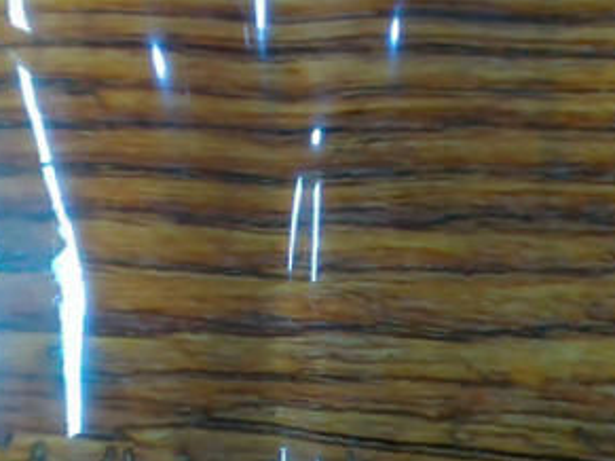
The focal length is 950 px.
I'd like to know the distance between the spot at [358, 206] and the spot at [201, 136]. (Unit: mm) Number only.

74

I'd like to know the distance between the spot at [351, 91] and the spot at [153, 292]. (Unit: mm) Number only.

120

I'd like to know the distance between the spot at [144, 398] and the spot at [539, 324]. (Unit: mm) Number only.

168

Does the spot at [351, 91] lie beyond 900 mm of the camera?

Nope

